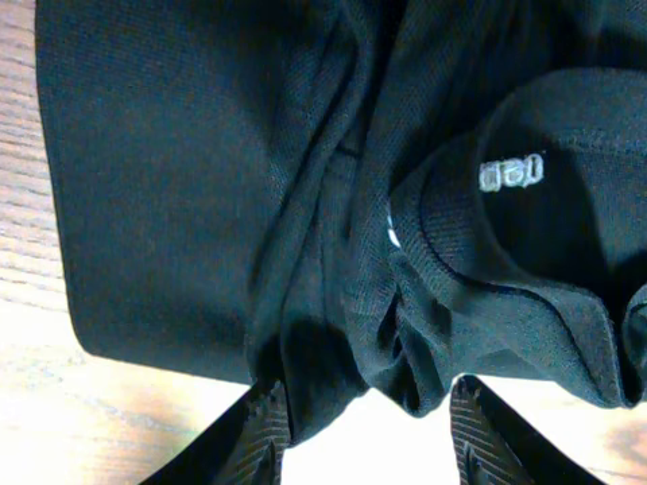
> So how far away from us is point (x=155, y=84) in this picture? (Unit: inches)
4.7 in
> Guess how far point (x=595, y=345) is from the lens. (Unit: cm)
10.8 cm
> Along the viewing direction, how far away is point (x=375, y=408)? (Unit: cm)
21.0 cm
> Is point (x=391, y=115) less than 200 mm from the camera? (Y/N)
Y
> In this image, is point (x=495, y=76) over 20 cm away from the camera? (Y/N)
N
